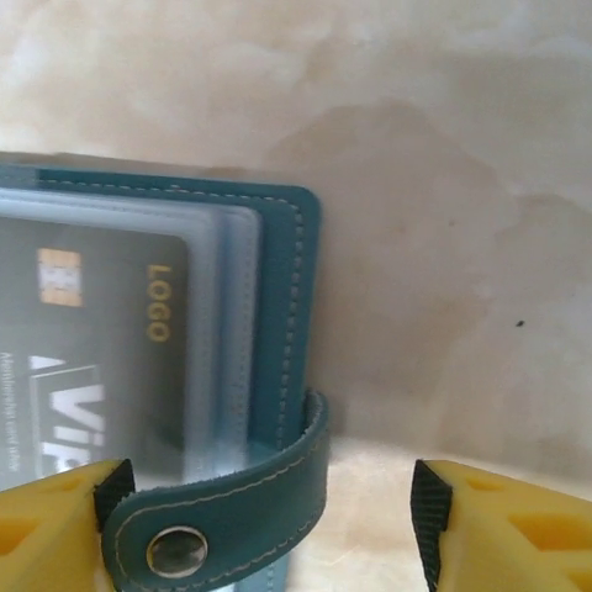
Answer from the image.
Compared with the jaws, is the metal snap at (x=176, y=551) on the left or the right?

Left.

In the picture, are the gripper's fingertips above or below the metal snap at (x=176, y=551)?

Above.

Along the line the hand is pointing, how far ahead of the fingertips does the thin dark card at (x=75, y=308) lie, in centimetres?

~1.7 centimetres.

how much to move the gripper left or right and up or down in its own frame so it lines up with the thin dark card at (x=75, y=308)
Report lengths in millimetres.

Left 39 millimetres, up 29 millimetres.

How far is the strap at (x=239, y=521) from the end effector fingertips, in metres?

~0.015 metres.

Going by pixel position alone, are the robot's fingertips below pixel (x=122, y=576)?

No.

